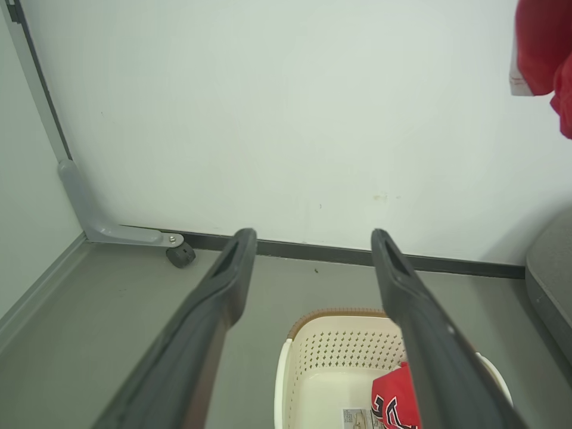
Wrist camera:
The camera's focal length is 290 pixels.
the point at 497,298 depth estimate: 64.4 cm
the point at 369,365 depth estimate: 49.2 cm
the point at 306,142 depth estimate: 55.4 cm
the point at 418,167 depth estimate: 55.8 cm
the point at 427,367 depth estimate: 6.1 cm
